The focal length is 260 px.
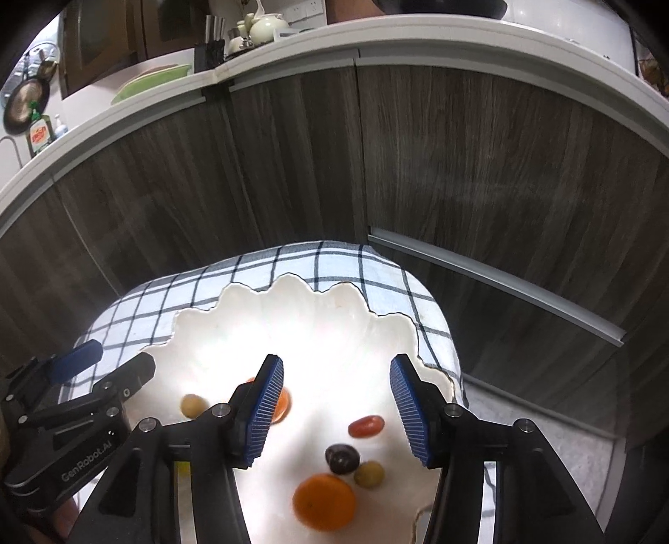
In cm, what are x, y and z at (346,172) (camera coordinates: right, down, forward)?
(2.2, -18.4, 46.0)

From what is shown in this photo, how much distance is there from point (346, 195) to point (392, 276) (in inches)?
9.12

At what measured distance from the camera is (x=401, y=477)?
0.139 meters

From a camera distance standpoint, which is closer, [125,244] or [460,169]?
[460,169]

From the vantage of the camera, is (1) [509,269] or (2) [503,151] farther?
(1) [509,269]

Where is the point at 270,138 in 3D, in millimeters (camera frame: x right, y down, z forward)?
(-140, -294, 511)

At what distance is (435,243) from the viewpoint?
1.437ft

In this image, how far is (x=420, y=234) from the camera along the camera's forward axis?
447mm

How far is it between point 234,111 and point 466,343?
2.526ft

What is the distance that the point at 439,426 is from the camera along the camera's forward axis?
6.8cm

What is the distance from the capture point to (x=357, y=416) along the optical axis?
200 mm

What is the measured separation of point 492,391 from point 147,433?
2.493 ft

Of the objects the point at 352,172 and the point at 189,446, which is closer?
the point at 189,446

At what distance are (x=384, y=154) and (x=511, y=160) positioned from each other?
0.660ft

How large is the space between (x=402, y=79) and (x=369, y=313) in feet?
1.070

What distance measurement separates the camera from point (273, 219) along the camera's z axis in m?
0.689

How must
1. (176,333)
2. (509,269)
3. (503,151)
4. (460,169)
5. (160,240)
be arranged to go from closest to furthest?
(176,333)
(503,151)
(460,169)
(509,269)
(160,240)

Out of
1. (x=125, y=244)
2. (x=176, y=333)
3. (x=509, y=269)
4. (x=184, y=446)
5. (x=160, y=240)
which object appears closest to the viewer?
(x=184, y=446)

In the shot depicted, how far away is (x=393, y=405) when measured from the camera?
18.9 centimetres

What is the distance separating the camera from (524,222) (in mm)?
307

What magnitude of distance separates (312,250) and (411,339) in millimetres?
233

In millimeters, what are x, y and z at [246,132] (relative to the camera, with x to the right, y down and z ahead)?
(-209, -336, 539)

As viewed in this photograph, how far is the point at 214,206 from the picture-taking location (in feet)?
2.046
